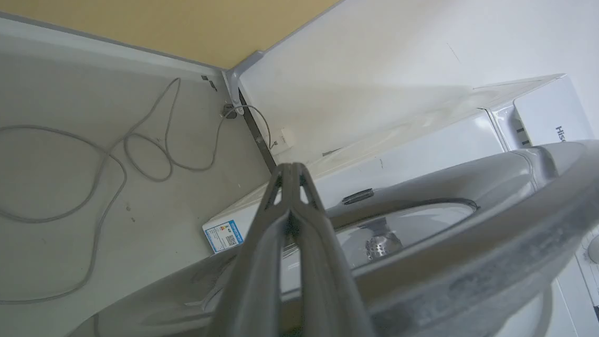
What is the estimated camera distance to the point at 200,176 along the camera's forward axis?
825 mm

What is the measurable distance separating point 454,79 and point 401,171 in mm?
621

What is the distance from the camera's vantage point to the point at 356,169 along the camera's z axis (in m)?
0.528

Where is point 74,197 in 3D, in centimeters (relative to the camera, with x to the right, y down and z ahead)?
(-46.4, 6.1, 51.5)

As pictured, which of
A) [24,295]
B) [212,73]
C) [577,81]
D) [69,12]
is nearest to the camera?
[24,295]

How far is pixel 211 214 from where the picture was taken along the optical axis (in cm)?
80.1

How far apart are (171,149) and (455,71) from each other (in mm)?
990

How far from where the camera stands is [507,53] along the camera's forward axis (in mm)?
814

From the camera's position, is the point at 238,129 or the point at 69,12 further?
the point at 238,129

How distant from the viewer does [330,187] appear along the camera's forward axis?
1.818 ft

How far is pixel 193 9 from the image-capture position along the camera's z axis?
2.154 feet

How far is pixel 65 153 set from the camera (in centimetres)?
52.7

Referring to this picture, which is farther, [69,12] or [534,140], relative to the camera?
[69,12]

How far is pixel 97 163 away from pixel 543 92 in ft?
2.919

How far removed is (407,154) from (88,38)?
0.820 m

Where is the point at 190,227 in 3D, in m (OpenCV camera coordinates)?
(-0.306, 0.165, 0.726)

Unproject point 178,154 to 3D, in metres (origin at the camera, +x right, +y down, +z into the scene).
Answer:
(-0.372, -0.043, 0.783)

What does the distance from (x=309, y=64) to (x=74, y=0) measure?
779 millimetres

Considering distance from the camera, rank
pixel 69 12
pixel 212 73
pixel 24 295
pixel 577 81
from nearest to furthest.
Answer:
pixel 24 295
pixel 69 12
pixel 577 81
pixel 212 73

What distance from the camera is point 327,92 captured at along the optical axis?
3.509ft

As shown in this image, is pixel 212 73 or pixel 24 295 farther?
pixel 212 73

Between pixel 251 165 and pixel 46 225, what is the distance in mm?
681

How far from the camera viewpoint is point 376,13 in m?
0.938
